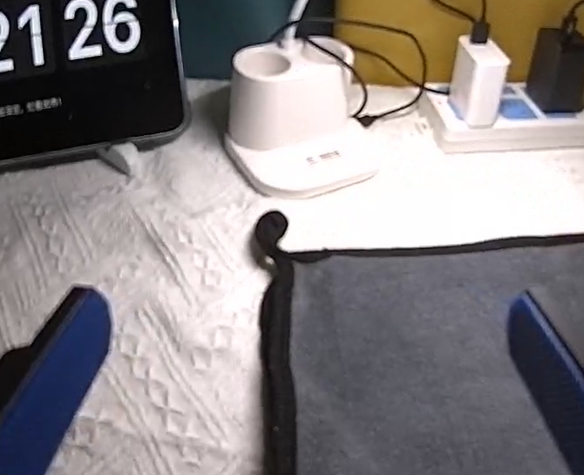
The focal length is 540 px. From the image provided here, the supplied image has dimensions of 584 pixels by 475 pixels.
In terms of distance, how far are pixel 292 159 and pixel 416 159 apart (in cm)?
9.7

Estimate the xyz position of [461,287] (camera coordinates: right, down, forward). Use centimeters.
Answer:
(9.8, 3.1, 30.1)

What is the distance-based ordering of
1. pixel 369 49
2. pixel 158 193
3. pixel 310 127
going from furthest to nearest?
pixel 369 49 → pixel 310 127 → pixel 158 193

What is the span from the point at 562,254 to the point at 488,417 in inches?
5.42

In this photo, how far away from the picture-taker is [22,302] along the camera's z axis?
0.283 metres

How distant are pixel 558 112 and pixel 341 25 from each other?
0.206 m

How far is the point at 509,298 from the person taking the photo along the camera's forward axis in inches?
11.59

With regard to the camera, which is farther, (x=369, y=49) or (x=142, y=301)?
(x=369, y=49)

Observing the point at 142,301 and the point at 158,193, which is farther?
the point at 158,193

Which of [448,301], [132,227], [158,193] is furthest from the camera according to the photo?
[158,193]

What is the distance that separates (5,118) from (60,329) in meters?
0.317

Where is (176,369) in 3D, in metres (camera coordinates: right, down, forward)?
(-0.058, 0.068, 0.264)

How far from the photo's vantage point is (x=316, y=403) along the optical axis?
23.7 centimetres

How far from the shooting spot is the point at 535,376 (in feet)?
0.332

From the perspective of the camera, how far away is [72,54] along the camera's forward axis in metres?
0.351

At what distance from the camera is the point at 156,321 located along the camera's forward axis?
0.933 feet

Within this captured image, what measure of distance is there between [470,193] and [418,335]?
143 millimetres

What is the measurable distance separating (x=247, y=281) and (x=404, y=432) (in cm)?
12.7

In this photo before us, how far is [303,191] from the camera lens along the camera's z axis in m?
0.364

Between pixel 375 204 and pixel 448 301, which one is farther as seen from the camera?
pixel 375 204

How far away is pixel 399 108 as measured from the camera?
438 mm

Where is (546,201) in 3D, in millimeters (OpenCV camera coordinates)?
(190, -22, 368)

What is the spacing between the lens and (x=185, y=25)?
41.5cm
